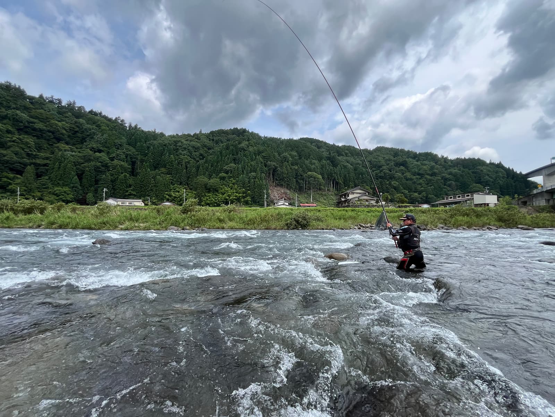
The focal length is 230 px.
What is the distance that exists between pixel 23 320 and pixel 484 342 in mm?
6570

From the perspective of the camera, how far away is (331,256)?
8469mm

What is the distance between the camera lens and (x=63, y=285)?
16.7ft

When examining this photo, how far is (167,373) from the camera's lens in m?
2.48

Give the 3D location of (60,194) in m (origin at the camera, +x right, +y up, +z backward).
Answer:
(-52.77, 3.50, -56.88)

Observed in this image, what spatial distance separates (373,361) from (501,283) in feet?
16.6

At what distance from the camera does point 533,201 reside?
1518 inches

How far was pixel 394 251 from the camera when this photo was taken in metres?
10.3

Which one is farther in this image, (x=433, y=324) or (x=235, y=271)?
(x=235, y=271)

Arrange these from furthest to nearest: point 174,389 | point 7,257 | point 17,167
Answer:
point 17,167 → point 7,257 → point 174,389

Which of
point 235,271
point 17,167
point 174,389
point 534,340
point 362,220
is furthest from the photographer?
point 17,167

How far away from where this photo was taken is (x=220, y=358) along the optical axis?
273 centimetres

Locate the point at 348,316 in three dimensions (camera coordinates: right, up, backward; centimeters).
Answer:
(115, -175, -379)

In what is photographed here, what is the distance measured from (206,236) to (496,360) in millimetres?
14214

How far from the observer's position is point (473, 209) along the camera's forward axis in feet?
80.7

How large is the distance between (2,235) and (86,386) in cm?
1847

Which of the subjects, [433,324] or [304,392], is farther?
[433,324]

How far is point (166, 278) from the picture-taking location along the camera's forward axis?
18.9 feet

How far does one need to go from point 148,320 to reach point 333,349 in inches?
108

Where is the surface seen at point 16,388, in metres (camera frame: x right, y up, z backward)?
(-2.45, -1.69, -2.20)

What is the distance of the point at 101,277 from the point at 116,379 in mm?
4297

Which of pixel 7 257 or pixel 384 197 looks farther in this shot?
pixel 384 197

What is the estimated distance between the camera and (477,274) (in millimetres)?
6375
